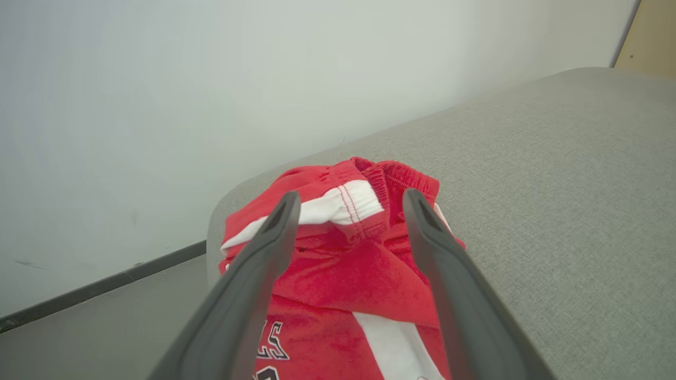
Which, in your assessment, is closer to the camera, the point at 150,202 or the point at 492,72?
the point at 150,202

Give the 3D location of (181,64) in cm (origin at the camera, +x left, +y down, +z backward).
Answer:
(31.5, -29.4, -51.3)

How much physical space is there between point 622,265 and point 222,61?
2.279 feet

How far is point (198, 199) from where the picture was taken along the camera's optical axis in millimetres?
692

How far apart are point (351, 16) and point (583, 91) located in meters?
0.518

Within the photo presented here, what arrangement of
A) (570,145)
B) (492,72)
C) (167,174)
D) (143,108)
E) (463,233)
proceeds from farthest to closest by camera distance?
(492,72) → (167,174) → (143,108) → (570,145) → (463,233)

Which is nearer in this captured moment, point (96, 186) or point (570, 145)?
point (570, 145)

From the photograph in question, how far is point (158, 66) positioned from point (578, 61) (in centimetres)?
132.5

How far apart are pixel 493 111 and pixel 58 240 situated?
1.023m

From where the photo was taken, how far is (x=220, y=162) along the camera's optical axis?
2.161 ft

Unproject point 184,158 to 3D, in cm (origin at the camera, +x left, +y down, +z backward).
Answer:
(36.8, -12.7, -61.8)

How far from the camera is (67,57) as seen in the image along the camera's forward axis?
44.0cm

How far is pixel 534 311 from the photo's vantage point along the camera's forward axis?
0.219 meters

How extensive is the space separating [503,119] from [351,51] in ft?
1.214

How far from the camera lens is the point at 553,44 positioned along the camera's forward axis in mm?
830

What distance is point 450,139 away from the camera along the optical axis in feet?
1.463

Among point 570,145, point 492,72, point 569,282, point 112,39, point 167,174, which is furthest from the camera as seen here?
point 492,72

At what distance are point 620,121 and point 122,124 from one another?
37.10 inches

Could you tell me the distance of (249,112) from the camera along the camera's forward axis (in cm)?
61.4

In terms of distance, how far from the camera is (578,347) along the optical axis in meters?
0.196

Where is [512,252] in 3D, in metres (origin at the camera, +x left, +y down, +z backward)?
(-0.175, 0.041, -0.261)

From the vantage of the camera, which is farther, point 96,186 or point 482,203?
point 96,186

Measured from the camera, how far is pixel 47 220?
573mm
